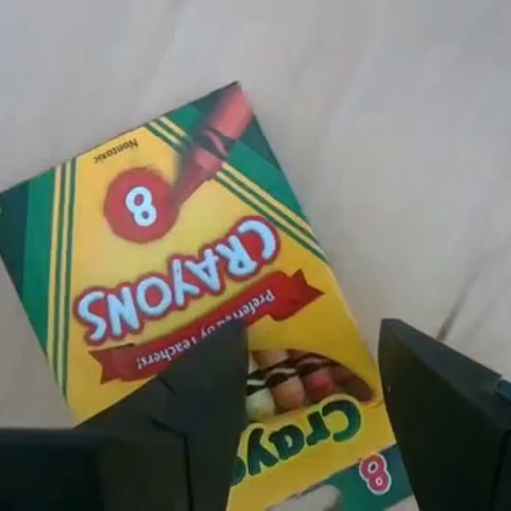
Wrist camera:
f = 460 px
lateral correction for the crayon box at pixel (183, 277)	left
